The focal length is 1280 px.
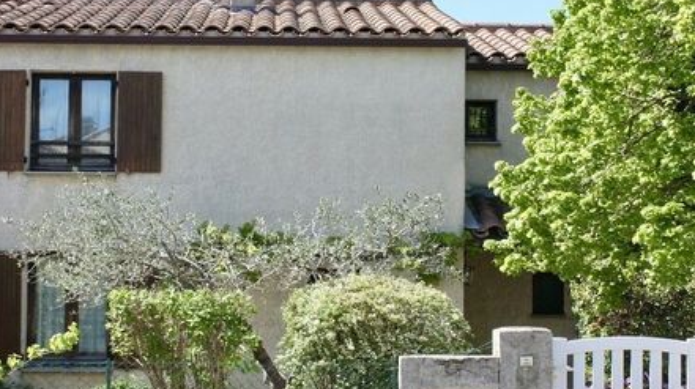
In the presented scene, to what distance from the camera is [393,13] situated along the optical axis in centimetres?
1912

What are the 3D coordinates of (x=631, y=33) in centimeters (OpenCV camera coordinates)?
(289, -164, 1307)

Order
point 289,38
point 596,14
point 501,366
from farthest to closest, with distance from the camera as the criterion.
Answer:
point 289,38 > point 596,14 > point 501,366

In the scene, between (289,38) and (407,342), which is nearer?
(407,342)

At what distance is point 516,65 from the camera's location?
61.0 feet

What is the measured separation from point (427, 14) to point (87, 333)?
21.9 ft

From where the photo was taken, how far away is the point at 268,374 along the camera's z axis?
14576mm

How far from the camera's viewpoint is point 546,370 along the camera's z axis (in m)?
11.4

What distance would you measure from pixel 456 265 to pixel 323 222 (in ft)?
6.41

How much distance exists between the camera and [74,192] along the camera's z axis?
16300 mm

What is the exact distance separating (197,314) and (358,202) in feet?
20.0

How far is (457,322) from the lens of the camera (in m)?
12.8

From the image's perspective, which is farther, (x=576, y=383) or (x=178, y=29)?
(x=178, y=29)

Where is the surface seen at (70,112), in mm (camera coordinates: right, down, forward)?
(-3742, -1104, 17459)

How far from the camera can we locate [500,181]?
14406 millimetres

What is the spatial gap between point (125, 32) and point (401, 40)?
3659mm

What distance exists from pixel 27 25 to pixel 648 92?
8380mm

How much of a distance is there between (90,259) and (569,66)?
588 centimetres

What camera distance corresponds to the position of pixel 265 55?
1732 centimetres

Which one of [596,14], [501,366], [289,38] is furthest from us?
[289,38]

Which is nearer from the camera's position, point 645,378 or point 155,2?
point 645,378

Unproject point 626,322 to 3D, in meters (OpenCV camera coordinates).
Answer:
(3.52, 1.61, 16.10)

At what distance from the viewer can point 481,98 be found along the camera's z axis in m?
18.8
